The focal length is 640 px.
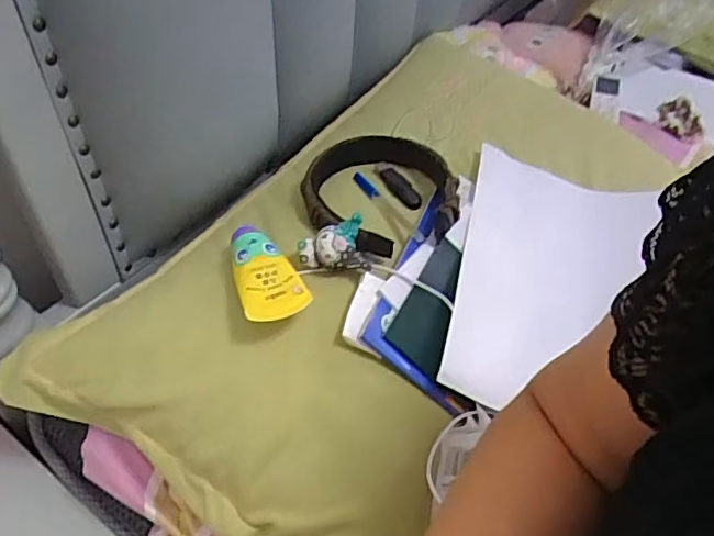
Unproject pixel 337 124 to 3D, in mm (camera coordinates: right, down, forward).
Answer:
(-24, -176, 783)

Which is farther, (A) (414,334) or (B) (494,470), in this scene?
(A) (414,334)

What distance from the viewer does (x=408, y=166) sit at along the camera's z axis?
67.5 cm

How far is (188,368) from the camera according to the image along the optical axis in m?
0.51

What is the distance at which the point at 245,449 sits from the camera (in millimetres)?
495

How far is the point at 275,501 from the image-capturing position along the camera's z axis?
19.41 inches

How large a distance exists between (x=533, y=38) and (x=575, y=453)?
0.90m

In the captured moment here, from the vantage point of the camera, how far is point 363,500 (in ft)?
1.61

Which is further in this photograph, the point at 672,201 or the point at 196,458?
the point at 196,458

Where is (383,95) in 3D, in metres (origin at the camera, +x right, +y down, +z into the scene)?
(0.035, -0.225, 0.830)

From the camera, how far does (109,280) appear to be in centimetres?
70.5

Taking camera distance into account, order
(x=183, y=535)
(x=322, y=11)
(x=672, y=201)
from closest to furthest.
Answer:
(x=672, y=201), (x=183, y=535), (x=322, y=11)

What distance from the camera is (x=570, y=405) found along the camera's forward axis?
0.36 meters

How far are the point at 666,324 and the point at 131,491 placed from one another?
17.84 inches

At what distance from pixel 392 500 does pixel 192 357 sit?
194mm

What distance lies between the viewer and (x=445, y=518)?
341 millimetres

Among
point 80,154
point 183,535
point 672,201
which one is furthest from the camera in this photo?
point 80,154

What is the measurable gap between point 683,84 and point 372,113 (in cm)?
61.5

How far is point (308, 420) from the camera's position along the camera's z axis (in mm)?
495

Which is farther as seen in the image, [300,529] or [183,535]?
[183,535]

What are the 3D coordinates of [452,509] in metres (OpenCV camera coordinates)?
(0.052, 0.132, 0.350)

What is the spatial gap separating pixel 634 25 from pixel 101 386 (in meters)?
0.95

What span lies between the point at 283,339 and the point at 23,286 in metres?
0.32
